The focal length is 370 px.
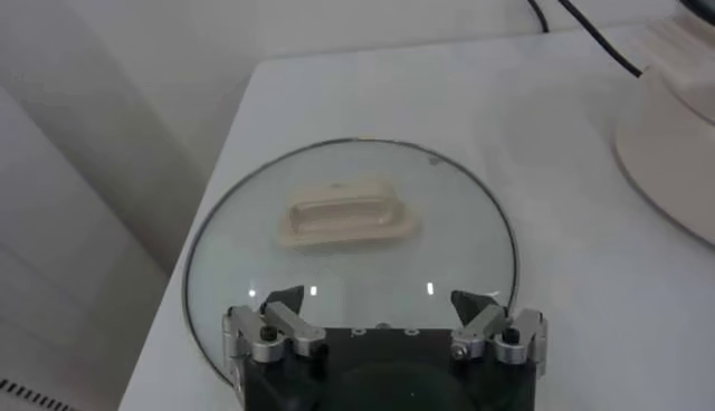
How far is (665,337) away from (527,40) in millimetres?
444

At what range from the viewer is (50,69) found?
57.5cm

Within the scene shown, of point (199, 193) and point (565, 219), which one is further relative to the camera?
point (199, 193)

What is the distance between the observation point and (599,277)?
28.4 cm

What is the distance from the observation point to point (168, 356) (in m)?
0.28

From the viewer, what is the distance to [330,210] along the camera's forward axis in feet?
0.94

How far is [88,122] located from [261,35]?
361 millimetres

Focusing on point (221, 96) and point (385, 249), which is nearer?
point (385, 249)

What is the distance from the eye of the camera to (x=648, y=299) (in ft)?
0.88

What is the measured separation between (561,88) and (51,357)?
74.6cm

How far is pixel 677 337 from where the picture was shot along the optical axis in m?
0.25

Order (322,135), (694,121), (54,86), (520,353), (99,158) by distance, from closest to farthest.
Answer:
1. (520,353)
2. (694,121)
3. (322,135)
4. (54,86)
5. (99,158)

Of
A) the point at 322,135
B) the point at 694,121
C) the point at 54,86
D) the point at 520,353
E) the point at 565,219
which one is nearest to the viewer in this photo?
the point at 520,353

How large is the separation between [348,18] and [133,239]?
0.53 metres

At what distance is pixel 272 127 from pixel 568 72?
1.274ft

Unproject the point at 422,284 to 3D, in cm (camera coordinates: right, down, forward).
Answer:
(5.0, 6.1, 29.0)

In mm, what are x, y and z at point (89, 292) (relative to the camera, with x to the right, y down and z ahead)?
(-407, 128, 550)

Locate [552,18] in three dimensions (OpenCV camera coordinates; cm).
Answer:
(29.1, -28.4, 54.8)

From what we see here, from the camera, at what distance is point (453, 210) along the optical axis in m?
0.34

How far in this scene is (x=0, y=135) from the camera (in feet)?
1.43

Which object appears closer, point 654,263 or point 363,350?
point 363,350

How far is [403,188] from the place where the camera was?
0.36 meters

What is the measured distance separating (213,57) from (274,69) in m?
0.10
